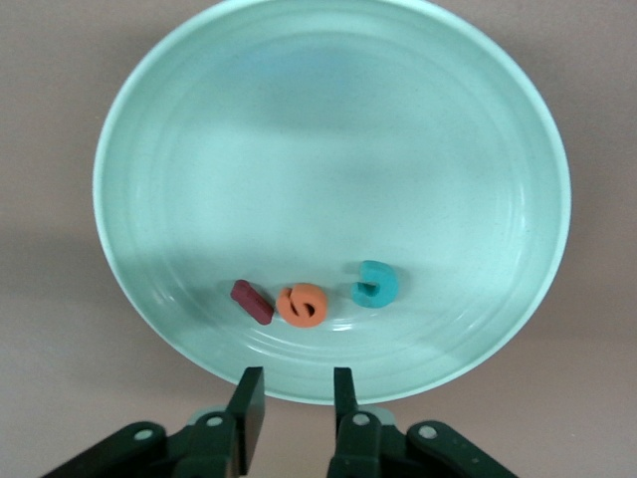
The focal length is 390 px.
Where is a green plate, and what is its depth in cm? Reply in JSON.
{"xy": [498, 129], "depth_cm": 14.8}
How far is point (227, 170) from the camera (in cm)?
17.0
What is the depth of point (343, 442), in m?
0.10
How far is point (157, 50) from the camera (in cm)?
13.1
